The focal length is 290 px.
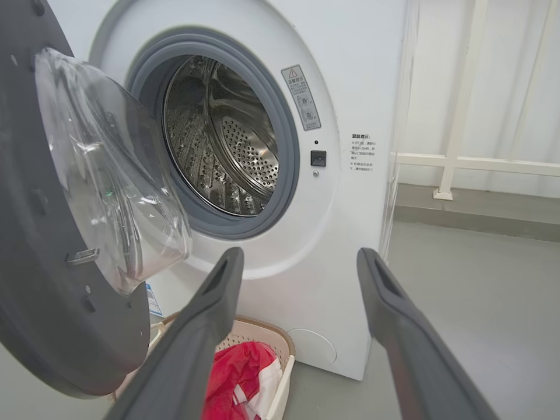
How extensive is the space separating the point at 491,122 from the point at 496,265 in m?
0.533

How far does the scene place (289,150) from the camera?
1.353 ft

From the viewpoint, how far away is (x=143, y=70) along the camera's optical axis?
448mm

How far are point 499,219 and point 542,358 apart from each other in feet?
1.952

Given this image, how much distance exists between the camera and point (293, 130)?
1.315 feet

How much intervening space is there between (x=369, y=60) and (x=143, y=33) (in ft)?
1.104

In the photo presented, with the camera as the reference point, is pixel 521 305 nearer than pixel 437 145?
Yes

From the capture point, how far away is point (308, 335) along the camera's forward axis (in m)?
0.541

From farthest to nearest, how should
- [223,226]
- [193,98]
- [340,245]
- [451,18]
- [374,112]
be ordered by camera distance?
[451,18] → [193,98] → [223,226] → [340,245] → [374,112]

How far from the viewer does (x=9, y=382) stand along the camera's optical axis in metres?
0.631

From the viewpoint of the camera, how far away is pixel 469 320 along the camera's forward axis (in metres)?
0.695

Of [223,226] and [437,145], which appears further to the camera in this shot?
[437,145]

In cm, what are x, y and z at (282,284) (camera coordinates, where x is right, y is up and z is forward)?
(0.3, -13.3, 51.0)

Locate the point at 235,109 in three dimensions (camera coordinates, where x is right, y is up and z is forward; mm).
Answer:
(-120, 266, 760)

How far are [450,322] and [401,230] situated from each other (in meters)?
0.482

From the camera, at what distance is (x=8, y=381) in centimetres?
63.4

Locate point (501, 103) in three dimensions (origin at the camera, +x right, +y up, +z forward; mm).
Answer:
(802, 386, 990)

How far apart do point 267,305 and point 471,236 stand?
35.27 inches

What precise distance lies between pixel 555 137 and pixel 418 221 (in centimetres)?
55.7

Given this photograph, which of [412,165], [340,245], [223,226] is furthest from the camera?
[412,165]

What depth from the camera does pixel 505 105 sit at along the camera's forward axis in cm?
98.8

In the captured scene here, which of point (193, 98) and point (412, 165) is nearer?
point (193, 98)

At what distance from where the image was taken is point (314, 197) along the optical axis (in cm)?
43.1
